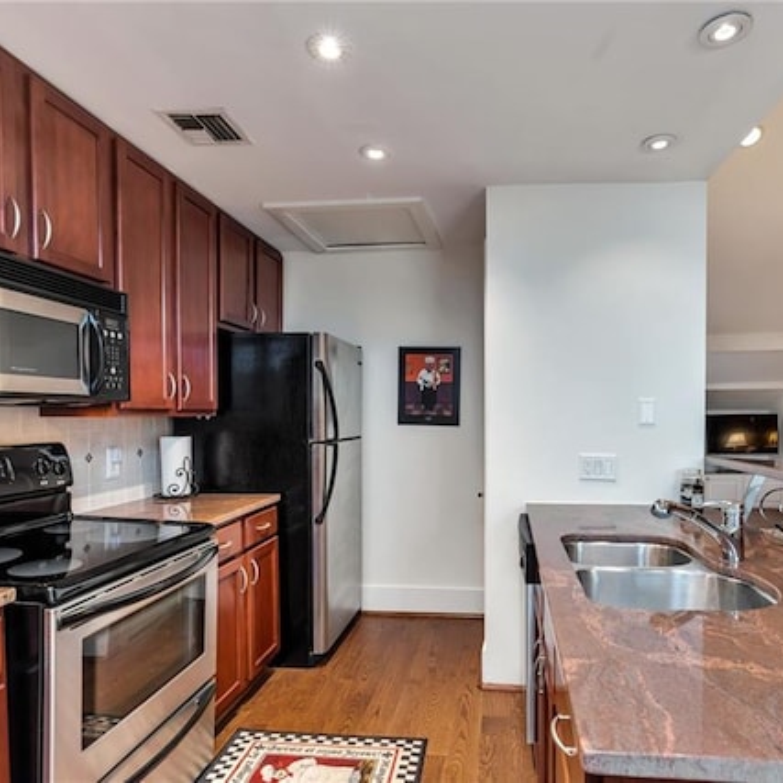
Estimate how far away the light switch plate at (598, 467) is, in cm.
244.7
